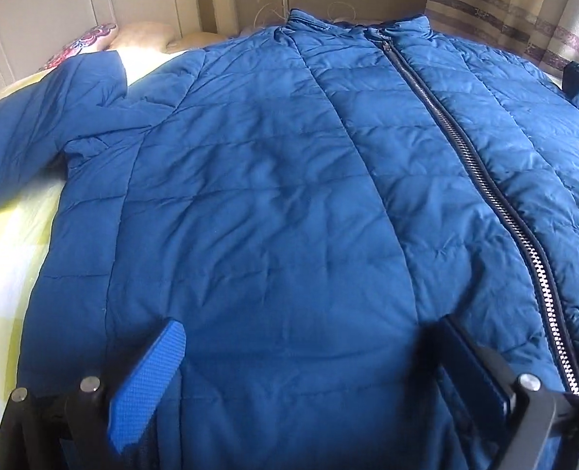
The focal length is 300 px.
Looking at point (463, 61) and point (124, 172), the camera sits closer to point (124, 172).
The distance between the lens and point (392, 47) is 10.3 inches.
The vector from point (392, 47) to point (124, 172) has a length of 11.2 inches.
